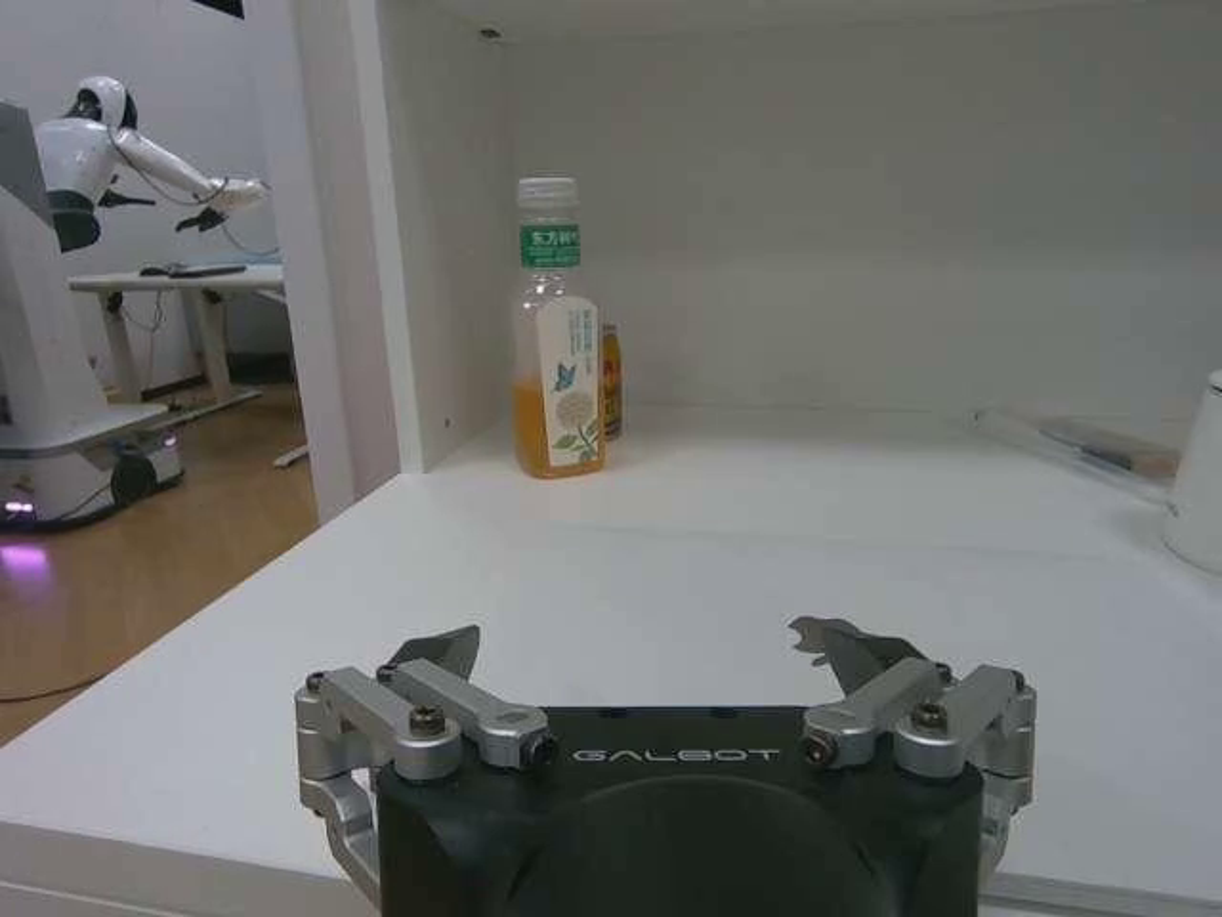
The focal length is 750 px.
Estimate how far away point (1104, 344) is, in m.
0.65
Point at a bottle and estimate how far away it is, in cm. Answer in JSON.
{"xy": [558, 333], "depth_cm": 50.8}
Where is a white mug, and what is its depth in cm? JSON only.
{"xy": [1194, 514], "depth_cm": 39.0}
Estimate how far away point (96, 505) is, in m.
2.47
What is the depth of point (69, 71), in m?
3.59
